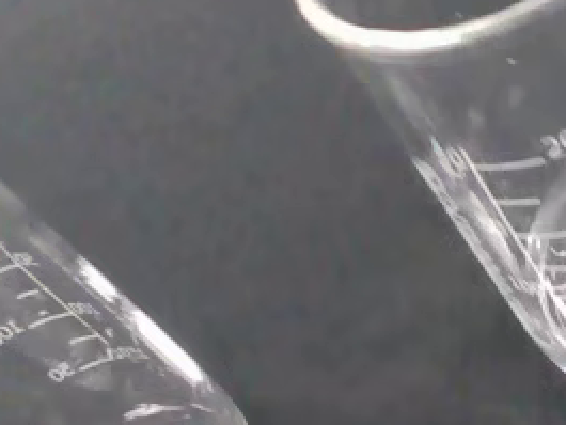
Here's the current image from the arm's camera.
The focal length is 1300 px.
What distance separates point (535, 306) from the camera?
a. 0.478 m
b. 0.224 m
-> b.
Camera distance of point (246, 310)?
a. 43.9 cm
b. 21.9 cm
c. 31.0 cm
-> c.
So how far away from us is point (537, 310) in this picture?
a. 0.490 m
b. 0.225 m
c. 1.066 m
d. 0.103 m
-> b.
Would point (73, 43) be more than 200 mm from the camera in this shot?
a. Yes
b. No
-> a.
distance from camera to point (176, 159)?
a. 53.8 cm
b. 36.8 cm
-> b.
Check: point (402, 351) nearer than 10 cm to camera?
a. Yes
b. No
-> b.
